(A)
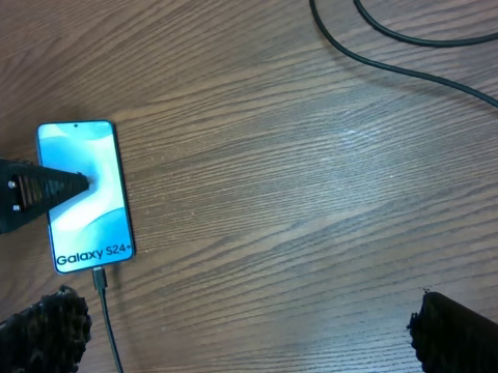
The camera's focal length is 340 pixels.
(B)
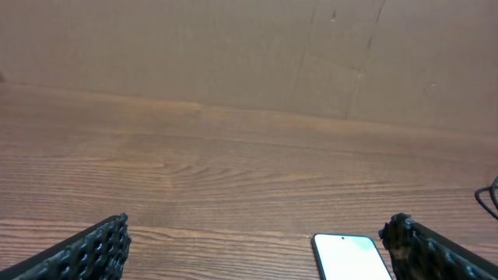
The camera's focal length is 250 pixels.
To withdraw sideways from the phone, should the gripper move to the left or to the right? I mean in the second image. Left.
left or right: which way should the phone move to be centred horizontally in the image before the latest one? Right.
